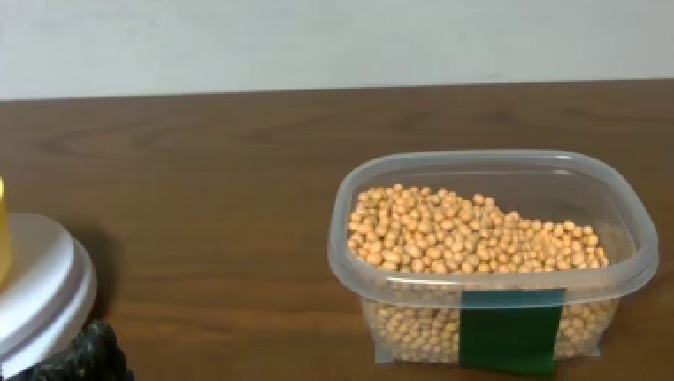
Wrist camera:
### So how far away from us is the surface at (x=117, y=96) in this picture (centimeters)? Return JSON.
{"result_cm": 64.1}

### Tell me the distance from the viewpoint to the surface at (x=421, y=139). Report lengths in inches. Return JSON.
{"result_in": 19.9}

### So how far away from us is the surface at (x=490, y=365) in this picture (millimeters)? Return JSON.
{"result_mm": 283}

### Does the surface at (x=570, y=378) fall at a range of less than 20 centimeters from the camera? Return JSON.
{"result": false}

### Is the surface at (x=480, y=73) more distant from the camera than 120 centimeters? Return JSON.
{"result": false}

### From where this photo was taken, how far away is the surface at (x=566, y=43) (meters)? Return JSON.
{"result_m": 0.557}

